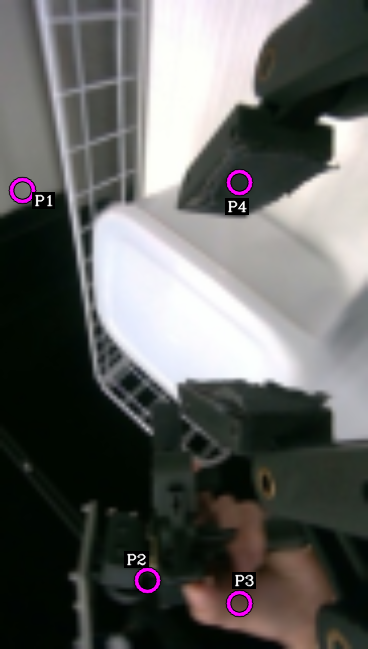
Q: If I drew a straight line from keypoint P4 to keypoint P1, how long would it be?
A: 43.7 centimetres
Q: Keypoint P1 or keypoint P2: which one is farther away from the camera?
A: keypoint P1
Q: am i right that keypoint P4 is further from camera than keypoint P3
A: no
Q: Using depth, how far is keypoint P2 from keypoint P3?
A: 7.0 centimetres
